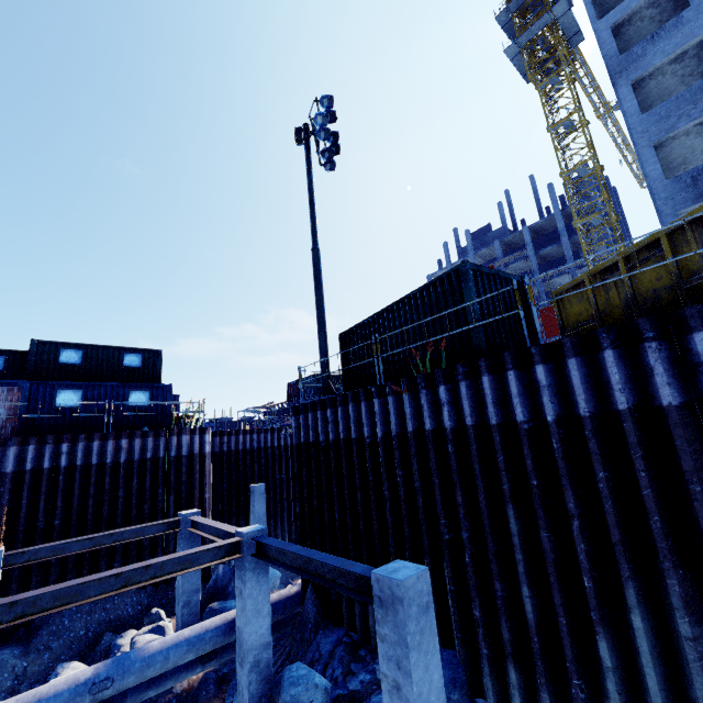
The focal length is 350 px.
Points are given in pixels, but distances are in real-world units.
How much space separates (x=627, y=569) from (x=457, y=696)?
398 cm

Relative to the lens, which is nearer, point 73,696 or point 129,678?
point 73,696

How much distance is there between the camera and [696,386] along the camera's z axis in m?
4.59

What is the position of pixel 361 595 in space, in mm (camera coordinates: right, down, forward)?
(167, 3900, 5609)

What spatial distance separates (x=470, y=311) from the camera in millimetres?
8188

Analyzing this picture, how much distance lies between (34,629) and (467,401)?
16.8m

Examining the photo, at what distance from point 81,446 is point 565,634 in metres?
16.9

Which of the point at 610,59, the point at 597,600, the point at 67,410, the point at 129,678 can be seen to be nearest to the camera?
the point at 597,600

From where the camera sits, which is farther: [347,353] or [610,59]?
[610,59]

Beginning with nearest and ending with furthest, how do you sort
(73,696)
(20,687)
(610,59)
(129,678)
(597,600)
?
1. (597,600)
2. (73,696)
3. (129,678)
4. (20,687)
5. (610,59)

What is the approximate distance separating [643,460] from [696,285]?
9.87ft

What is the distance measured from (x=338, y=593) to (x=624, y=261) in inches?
405

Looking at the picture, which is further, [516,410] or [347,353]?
[347,353]

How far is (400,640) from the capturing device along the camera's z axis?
186 inches

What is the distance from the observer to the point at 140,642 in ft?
35.2

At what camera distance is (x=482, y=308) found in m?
8.40

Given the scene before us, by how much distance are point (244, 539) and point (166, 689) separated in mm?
4577

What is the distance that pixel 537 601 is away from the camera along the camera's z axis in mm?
5766

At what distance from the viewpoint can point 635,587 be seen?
4.82 metres

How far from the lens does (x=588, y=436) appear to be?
5359 mm

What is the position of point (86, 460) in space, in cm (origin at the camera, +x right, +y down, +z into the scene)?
(-1091, 450, 1446)

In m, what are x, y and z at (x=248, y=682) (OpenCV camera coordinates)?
(-2.25, 7.26, 7.71)

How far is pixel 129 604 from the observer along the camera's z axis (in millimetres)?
13758
